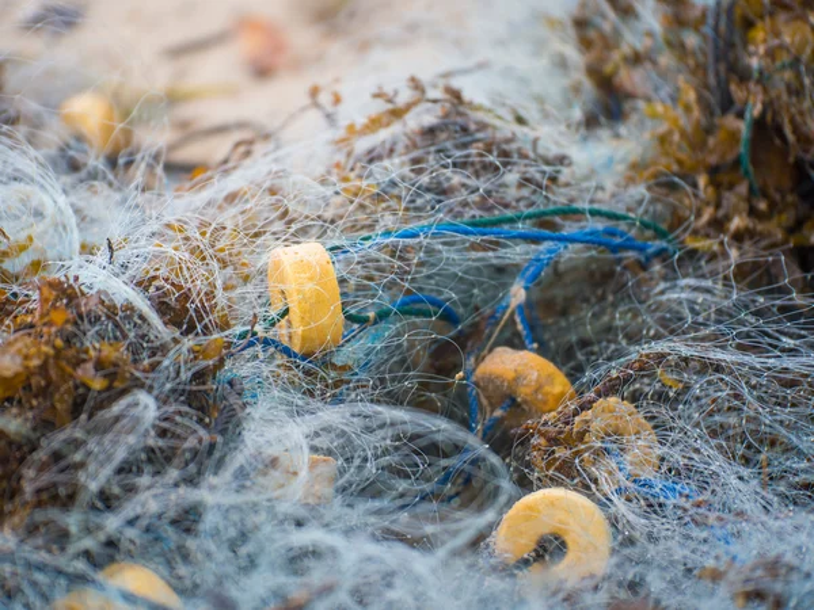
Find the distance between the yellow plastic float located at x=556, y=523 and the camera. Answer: Estimated at 61.8 centimeters.
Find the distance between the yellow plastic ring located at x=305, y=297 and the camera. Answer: Estimated at 64.5 centimeters.
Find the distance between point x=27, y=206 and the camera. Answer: Estimated at 75.8 centimeters.
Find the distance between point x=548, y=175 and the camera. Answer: Estimated at 83.0 centimeters.
